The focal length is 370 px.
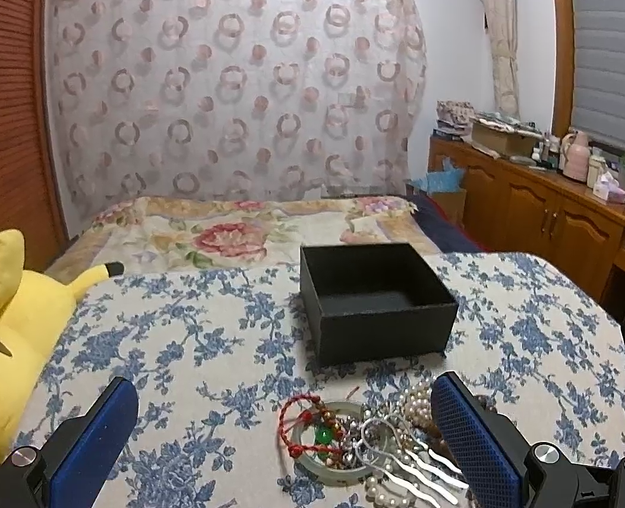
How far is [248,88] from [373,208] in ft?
3.543

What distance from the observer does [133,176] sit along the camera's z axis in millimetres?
2001

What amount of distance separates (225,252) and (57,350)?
0.841m

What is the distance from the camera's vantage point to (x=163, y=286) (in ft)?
1.372

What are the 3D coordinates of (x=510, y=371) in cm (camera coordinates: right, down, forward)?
(19.4, 10.9, 30.4)

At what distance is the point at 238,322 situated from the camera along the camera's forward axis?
36.5 cm

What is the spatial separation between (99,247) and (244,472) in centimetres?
106.1

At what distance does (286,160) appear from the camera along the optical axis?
219.2 cm

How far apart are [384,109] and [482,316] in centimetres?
203.1

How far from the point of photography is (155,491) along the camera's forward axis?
0.190 m

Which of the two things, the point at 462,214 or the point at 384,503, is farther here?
the point at 462,214

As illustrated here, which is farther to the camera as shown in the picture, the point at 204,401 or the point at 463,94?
the point at 463,94

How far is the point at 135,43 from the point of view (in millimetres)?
1673

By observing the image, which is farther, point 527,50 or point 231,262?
point 527,50

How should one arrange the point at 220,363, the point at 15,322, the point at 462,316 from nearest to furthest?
the point at 220,363 < the point at 462,316 < the point at 15,322

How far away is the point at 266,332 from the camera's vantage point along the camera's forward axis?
13.91 inches

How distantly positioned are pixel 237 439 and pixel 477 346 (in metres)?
0.250

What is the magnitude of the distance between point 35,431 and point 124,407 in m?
0.229

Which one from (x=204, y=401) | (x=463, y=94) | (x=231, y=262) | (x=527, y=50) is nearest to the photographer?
(x=204, y=401)

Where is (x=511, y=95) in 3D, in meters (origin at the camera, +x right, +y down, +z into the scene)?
(1.240, -0.990, 1.872)

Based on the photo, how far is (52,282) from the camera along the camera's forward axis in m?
0.569

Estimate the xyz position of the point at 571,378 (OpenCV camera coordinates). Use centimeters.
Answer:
(26.8, 12.1, 28.9)

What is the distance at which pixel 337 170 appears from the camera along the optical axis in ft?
7.483
